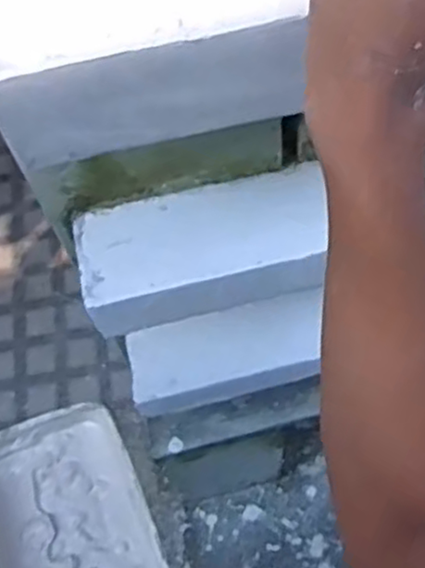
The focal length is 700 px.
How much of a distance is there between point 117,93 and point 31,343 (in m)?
1.464

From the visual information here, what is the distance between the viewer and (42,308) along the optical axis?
180.0cm

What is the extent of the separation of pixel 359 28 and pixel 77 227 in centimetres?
41.2

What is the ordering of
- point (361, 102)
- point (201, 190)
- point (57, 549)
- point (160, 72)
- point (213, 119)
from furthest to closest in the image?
point (201, 190) → point (57, 549) → point (213, 119) → point (160, 72) → point (361, 102)

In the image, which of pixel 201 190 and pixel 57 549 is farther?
pixel 201 190

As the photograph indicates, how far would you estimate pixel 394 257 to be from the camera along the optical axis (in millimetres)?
300

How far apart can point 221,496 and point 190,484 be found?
0.238 ft

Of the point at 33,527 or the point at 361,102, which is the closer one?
the point at 361,102

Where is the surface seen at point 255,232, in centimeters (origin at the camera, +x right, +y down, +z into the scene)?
(3.7, -4.6, 60.6)

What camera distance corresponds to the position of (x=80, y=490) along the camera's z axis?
56.1 centimetres

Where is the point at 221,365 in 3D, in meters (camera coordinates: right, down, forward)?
(0.012, 0.096, 0.842)

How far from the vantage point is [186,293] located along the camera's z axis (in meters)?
0.606

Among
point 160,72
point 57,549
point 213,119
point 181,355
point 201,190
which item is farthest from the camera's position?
point 181,355

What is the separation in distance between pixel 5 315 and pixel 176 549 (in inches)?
28.03

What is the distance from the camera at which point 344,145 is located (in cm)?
27.1

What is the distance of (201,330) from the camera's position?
2.780 feet

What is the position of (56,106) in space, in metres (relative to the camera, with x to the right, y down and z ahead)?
(-0.078, -0.090, 0.353)

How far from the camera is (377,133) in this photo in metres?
0.264

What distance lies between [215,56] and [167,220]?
27.4cm

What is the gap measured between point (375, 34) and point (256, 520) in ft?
4.586

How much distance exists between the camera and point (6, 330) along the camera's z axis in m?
1.780

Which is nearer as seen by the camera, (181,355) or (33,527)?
(33,527)

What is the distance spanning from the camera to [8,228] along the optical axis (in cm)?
192.2
